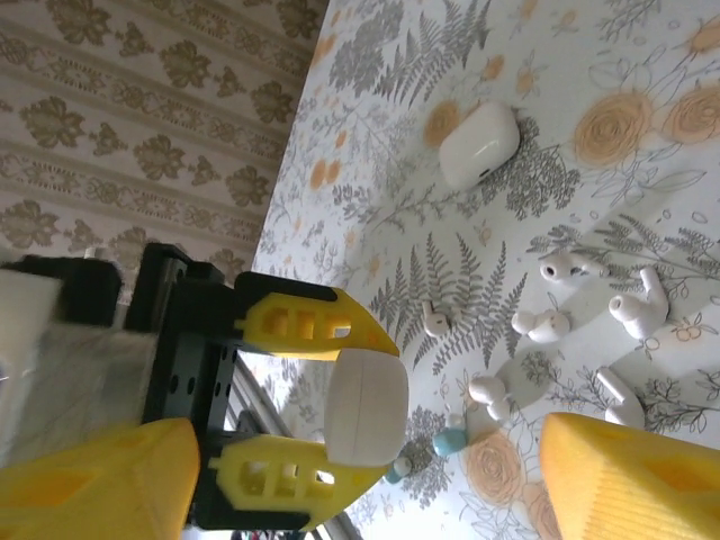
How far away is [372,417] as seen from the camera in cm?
15.0

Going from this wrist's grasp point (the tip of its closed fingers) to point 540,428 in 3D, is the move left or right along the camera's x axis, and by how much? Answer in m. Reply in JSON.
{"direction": "right", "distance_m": 0.035}

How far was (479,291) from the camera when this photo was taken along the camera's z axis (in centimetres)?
28.3

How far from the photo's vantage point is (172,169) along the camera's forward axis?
664 mm

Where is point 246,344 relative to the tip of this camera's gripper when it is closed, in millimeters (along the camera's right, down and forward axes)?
(-44, -8, 68)

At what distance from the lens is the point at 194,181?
0.682m

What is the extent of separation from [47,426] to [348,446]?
0.089 meters

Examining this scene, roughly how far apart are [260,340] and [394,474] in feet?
0.628

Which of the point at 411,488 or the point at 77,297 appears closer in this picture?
the point at 77,297

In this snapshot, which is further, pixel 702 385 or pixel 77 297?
pixel 702 385

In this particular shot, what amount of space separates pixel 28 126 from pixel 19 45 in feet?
0.319

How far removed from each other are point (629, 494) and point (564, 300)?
0.185 meters

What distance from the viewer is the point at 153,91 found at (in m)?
0.630

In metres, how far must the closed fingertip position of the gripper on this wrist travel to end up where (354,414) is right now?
0.059

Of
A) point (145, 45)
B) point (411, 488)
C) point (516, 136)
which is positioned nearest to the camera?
point (516, 136)

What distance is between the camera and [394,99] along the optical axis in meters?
0.424

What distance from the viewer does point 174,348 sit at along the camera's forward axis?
5.90 inches

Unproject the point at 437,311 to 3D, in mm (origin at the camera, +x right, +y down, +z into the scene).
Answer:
(52, 29, 312)

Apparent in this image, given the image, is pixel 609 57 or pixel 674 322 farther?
pixel 609 57

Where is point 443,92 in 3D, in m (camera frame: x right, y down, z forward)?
(0.066, -0.145, 0.360)

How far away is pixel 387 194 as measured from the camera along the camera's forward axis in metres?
0.398

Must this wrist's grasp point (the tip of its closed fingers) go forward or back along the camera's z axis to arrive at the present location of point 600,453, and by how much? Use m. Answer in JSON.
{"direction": "back", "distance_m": 0.022}

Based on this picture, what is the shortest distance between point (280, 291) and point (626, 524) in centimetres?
12.6

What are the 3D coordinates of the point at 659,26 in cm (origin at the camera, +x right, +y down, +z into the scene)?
(15.0, -12.3, 22.0)

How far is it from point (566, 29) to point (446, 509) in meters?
0.304

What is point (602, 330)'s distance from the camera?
21.2cm

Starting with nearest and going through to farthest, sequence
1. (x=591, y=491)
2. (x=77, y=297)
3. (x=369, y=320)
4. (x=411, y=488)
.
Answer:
1. (x=591, y=491)
2. (x=77, y=297)
3. (x=369, y=320)
4. (x=411, y=488)
